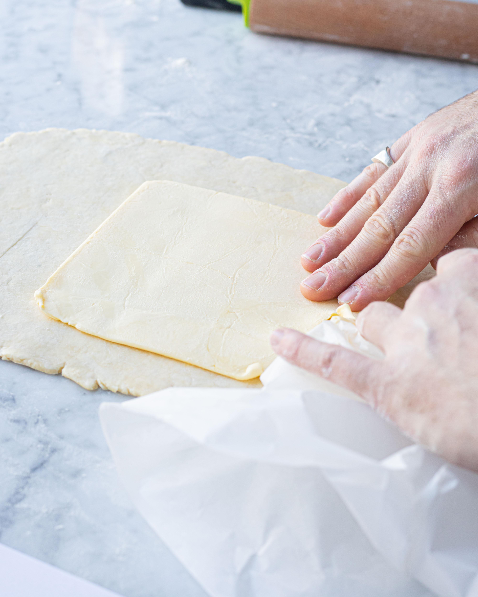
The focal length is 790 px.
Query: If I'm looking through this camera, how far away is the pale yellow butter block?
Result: 52.9 centimeters.
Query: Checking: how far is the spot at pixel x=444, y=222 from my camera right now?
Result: 50.3 centimeters.
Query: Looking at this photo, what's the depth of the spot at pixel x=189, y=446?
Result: 42.0 centimeters.
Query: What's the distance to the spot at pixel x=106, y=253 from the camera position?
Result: 54.1 centimeters.
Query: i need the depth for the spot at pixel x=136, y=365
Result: 48.9 centimeters.
